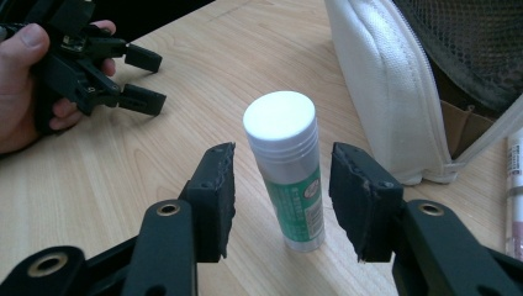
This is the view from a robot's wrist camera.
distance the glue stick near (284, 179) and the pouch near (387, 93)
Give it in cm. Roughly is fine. Approx. 6 cm.
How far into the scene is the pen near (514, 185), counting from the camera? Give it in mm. Approx. 148 mm.
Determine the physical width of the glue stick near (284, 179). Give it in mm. Approx. 23 mm.
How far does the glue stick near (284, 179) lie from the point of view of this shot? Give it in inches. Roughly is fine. Approx. 4 in.
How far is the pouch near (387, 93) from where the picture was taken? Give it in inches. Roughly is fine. Approx. 5 in.
